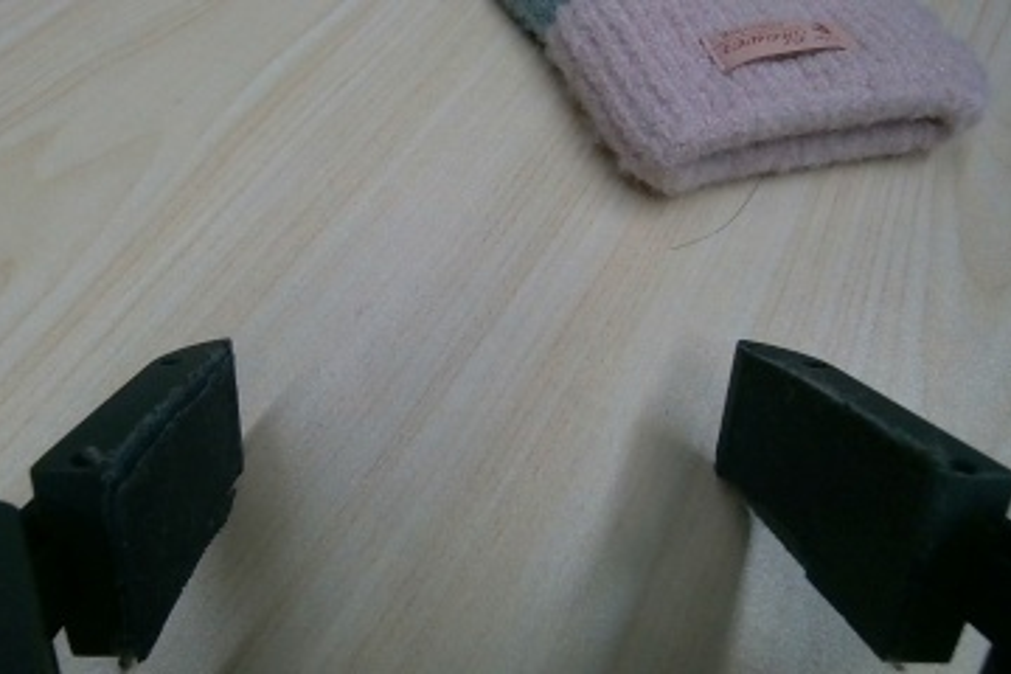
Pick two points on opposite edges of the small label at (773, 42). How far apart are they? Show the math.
Actual size ≈ 2.8 cm
Endpoints: (711, 54), (840, 30)
Apparent size = sqrt((840 - 711)^2 + (54 - 30)^2) = 131 px
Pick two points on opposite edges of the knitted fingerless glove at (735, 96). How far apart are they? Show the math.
Actual size ≈ 8.3 cm
Endpoints: (577, 96), (984, 96)
Apparent size = 984 - 577 = 407 px
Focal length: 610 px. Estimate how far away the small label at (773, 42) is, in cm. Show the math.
Distance = focal length * actual size / apparent size = 610 * 2.8 / 131 = 13.0 cm
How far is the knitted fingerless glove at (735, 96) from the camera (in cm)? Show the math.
Distance = focal length * actual size / apparent size = 610 * 8.3 / 407 = 12.4 cm
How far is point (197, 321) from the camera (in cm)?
11.7
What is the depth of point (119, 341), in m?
0.115
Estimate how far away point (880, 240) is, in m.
0.126
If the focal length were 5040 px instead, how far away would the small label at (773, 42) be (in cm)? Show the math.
Distance = focal length * actual size / apparent size = 5040 * 2.8 / 131 = 107.7 cm
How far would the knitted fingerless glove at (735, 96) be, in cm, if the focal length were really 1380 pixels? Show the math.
Distance = focal length * actual size / apparent size = 1380 * 8.3 / 407 = 28.1 cm
